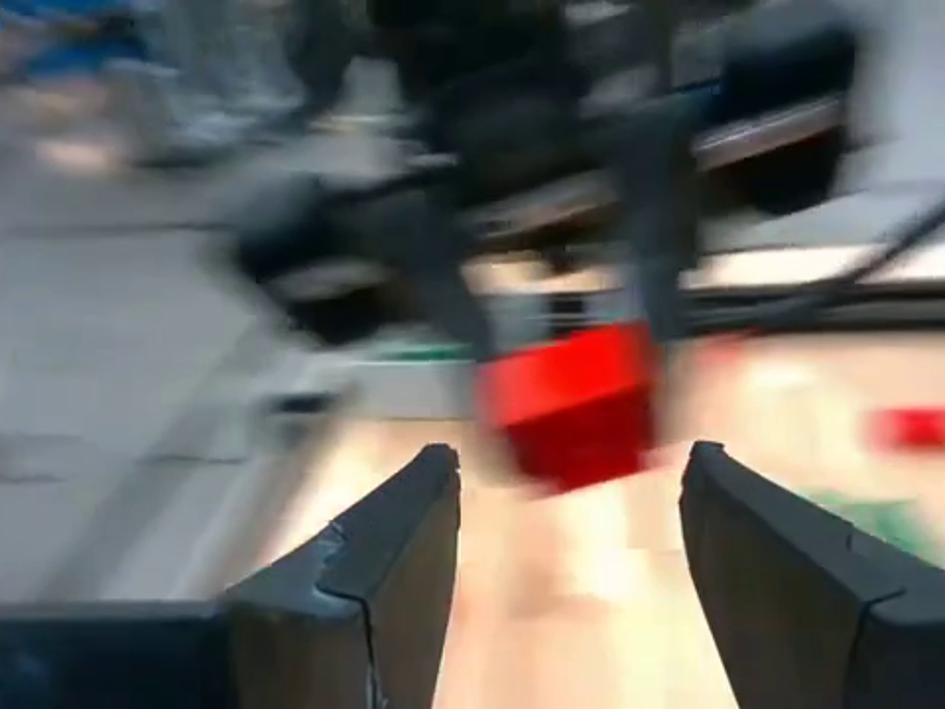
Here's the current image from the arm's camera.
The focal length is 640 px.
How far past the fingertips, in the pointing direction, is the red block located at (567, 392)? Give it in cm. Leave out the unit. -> 2.9
